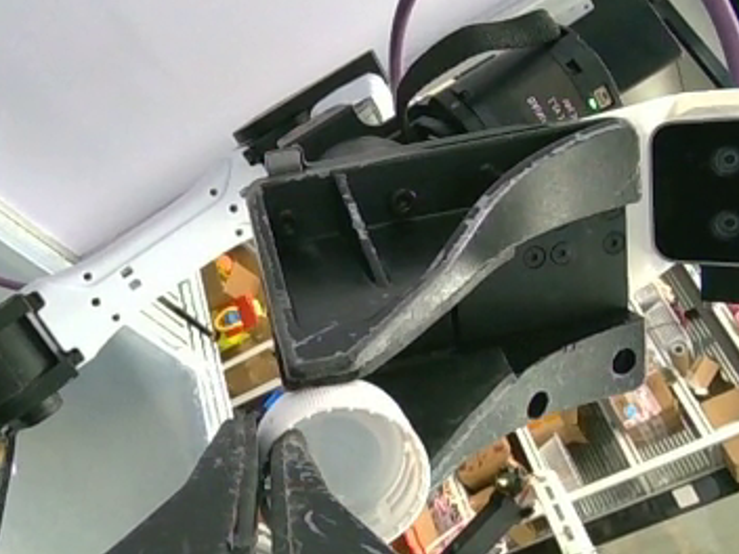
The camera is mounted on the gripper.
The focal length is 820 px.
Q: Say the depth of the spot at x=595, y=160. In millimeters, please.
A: Close to 216 mm.
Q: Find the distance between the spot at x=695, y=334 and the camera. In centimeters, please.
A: About 376.0 cm from the camera.
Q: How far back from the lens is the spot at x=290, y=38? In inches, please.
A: It's about 32.2 in away.
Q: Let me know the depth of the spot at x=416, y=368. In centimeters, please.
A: The depth is 21.1 cm.
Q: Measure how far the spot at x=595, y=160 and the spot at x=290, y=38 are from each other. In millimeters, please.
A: I get 651 mm.
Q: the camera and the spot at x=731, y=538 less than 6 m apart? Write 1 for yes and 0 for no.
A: 1
